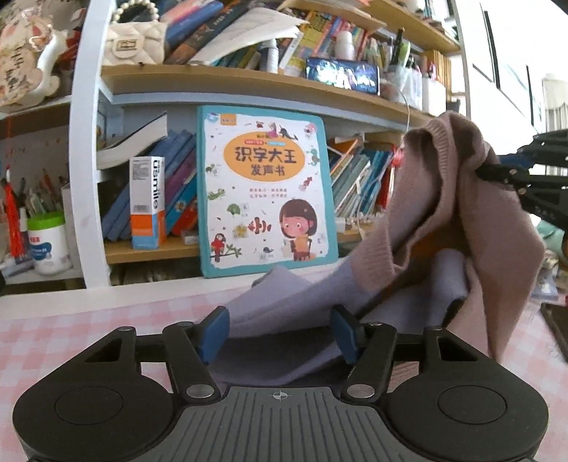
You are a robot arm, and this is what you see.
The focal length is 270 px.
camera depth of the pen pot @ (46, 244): 33.5 cm
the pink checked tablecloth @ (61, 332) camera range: 22.3 cm
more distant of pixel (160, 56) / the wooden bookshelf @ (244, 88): the wooden bookshelf @ (244, 88)
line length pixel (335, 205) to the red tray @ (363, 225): red tray not found
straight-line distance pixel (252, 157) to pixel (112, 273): 30.4 cm
